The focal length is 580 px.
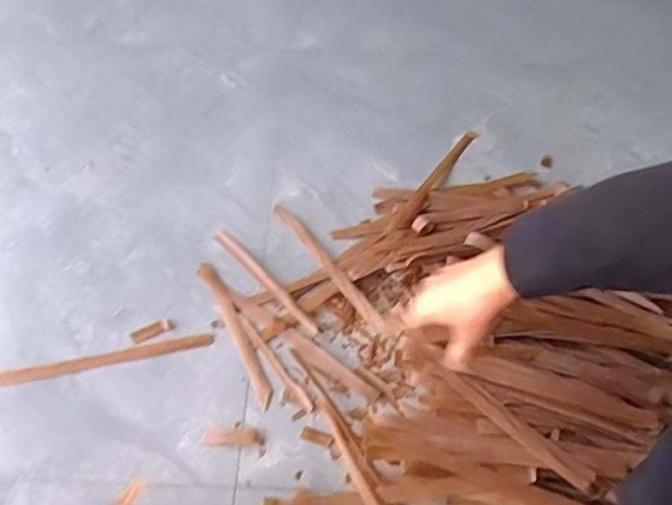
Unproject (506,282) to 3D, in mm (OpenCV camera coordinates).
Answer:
(124, 22, 421)

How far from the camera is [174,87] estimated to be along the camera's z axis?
3.300 ft

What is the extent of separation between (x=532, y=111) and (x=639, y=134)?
0.185 meters

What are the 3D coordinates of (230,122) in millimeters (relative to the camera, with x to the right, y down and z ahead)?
(-177, -217, 972)

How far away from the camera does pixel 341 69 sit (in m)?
1.033

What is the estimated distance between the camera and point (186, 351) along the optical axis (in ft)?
2.415

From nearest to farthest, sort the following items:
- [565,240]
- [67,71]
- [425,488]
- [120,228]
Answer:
[565,240], [425,488], [120,228], [67,71]

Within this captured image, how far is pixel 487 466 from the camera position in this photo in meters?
0.625

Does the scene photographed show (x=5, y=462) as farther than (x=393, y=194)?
No

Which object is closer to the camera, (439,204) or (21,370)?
(21,370)

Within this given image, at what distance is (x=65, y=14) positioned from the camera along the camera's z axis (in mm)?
1118

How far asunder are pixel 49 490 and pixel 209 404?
7.50 inches

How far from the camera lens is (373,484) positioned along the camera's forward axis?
63.5 centimetres

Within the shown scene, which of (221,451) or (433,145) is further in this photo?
(433,145)

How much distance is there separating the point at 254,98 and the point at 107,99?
24.9 centimetres

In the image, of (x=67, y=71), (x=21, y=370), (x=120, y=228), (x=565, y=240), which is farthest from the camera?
(x=67, y=71)

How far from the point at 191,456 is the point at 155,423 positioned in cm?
6.1

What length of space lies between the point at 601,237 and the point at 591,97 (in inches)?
29.67

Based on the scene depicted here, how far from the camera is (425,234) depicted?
817mm

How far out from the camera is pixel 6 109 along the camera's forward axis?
3.177 feet

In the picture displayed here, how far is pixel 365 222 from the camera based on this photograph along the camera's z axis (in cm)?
86.1

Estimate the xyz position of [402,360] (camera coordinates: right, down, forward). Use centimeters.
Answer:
(7.7, 12.6, 67.8)

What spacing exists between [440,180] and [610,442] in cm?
44.8
